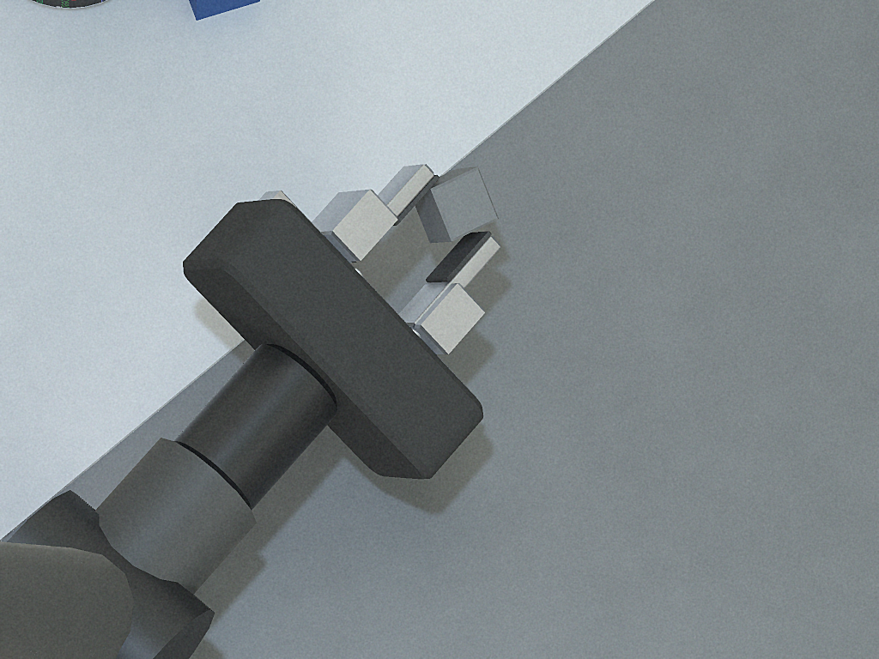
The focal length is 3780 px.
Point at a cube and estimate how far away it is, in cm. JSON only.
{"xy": [456, 206], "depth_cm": 150.0}
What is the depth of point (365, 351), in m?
1.465
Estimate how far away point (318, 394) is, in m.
1.466
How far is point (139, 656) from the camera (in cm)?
141.0
